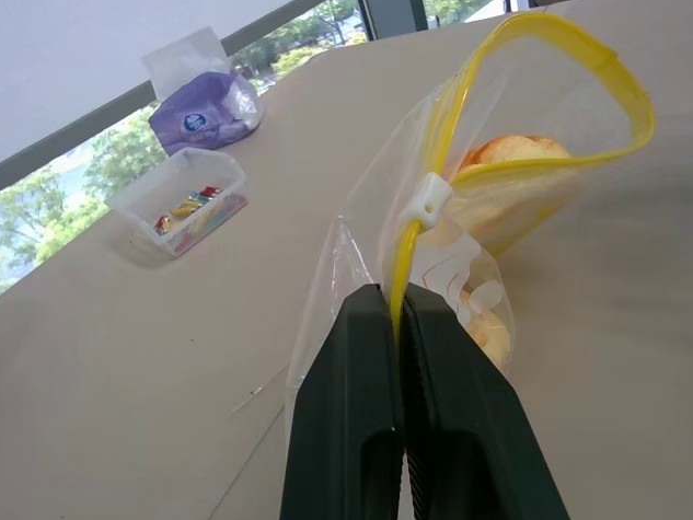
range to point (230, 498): 19.0 cm.
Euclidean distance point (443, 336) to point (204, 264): 31.8 cm.
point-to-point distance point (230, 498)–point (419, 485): 15.6 cm.
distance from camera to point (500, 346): 17.8 cm.
